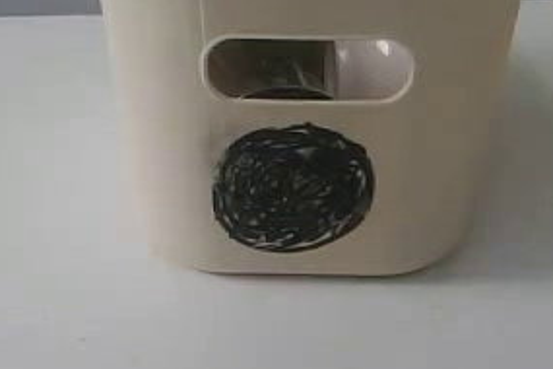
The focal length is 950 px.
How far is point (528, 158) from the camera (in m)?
0.516
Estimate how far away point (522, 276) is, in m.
0.428
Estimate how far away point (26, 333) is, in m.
0.398
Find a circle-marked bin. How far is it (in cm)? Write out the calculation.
Position in the image: (354, 187)
Edge pixels: (111, 57), (507, 57)
Size in pixels = 507 − 111 = 396 px
Actual size ≈ 14.9 cm
Depth = focal length × actual size / size in pixels = 950 × 14.9 / 396 = 35.7 cm
